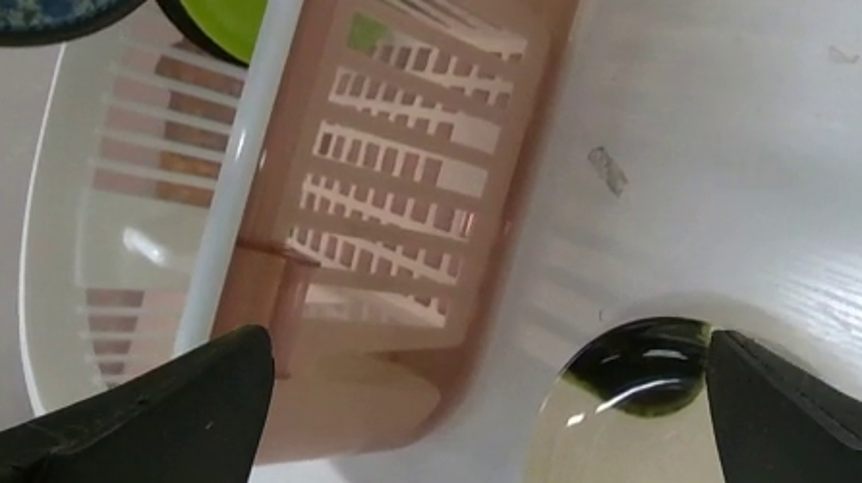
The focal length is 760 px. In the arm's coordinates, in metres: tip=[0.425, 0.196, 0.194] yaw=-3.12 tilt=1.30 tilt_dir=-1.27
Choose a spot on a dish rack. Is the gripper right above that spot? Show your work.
Dish rack: at (325, 196)
Going straight down, the gripper lands at: (846, 408)
Offset right in the picture ~ -0.140 m
Offset up in the picture ~ 0.083 m
Picture right, in the arm's axes = (cos(yaw), sin(yaw)) = (cos(-3.12), sin(-3.12)) = (-1.000, -0.022)
Picture up, in the arm's axes = (-sin(yaw), cos(yaw)) = (0.022, -1.000)
Move = offset right * picture right + offset up * picture up = -0.140 * (-1.000, -0.022) + 0.083 * (0.022, -1.000) = (0.142, -0.080) m
New position = tip + move = (0.425, 0.196) + (0.142, -0.080) = (0.567, 0.116) m
Distance to move = sqrt(0.142**2 + (-0.080)**2) = 0.163 m
Lined up (within 0.02 m)? 0.163 >= 0.02, so no
